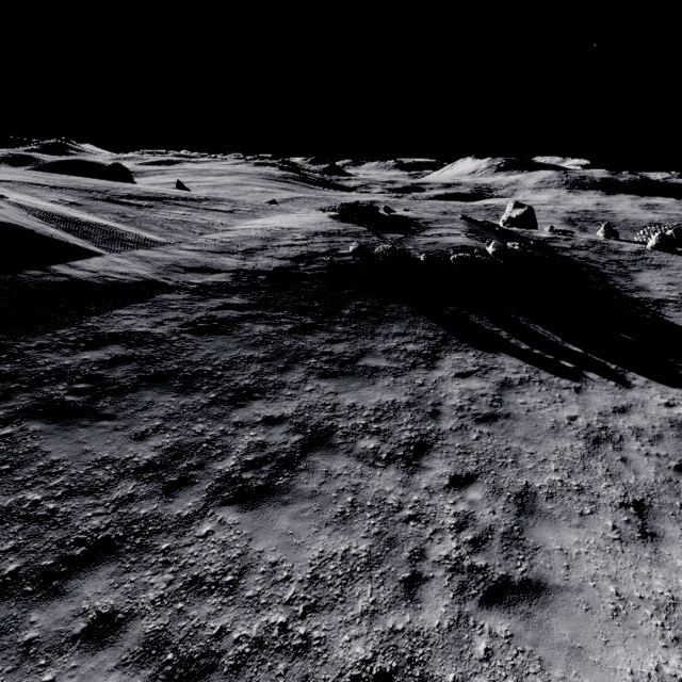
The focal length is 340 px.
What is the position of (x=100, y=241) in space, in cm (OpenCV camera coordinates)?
(-1044, -433, 1481)

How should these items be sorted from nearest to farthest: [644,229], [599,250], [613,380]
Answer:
1. [613,380]
2. [599,250]
3. [644,229]

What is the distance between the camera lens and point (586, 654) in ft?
14.3

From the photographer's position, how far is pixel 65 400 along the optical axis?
22.9ft

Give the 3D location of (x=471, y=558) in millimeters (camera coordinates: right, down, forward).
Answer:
(2055, 3430, 5367)

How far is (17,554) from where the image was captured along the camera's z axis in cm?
456

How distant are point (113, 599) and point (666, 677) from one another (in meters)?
6.99

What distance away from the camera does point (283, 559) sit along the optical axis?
5.04m

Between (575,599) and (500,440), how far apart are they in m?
3.23

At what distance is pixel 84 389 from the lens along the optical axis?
735cm

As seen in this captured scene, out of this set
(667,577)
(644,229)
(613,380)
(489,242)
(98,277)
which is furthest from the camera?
(644,229)

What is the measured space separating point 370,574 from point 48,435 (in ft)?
20.1

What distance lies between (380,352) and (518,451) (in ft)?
15.6

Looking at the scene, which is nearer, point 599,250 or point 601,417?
point 601,417

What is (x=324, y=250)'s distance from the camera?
704 inches

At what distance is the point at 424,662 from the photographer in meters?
4.19

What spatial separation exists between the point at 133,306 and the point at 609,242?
34627 millimetres

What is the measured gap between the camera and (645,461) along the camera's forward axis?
7523 mm

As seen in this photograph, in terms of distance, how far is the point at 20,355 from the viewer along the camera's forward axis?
7.86 m

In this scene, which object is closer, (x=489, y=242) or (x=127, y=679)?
(x=127, y=679)

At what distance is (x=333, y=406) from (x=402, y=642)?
4.64 metres

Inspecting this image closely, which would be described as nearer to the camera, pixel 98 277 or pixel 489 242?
pixel 98 277

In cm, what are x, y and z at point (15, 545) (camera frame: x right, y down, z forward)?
(-444, 278, 465)
